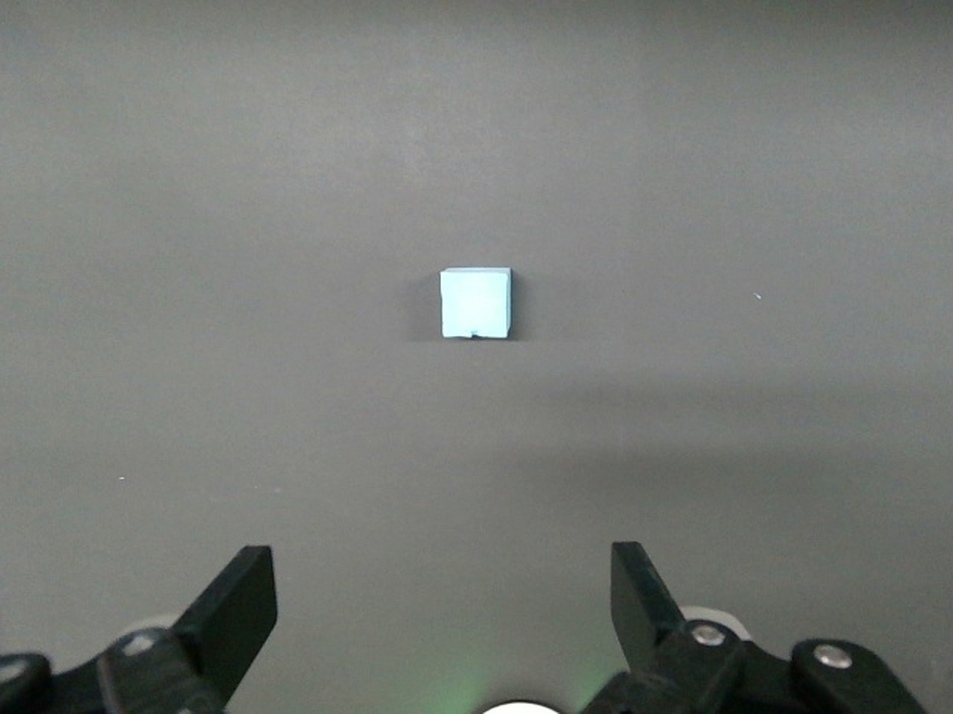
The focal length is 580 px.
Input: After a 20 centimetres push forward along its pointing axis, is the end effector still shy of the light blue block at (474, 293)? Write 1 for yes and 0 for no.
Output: 1
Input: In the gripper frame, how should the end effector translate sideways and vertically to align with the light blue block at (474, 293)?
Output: right: 0.3 centimetres, then up: 9.3 centimetres
